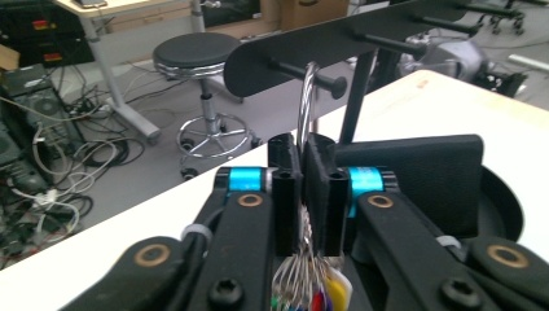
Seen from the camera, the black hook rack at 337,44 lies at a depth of 0.16 metres.
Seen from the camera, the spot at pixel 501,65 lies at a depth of 2.10 metres.
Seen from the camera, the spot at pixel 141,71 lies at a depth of 2.03 metres.
